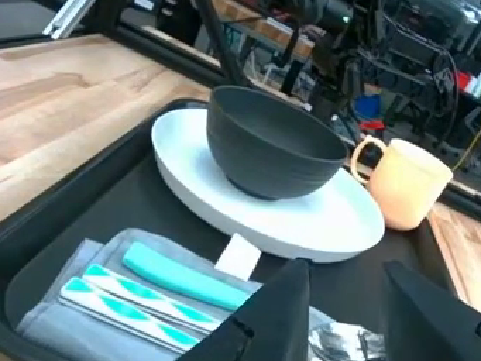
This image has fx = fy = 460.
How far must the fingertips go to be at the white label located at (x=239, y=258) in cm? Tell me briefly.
Looks like 25.4 centimetres.
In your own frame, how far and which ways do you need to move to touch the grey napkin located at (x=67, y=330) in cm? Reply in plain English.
About 13.4 centimetres to the left, 8.6 centimetres down and 10.0 centimetres forward.
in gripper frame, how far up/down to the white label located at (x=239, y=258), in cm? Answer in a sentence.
For the arm to point straight at the white label located at (x=239, y=258), its up/down shift in gripper coordinates is 10.7 centimetres down.
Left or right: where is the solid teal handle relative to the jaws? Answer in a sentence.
Pretty sure it's left.
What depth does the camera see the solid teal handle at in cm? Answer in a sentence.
I'd say 31.0 centimetres.
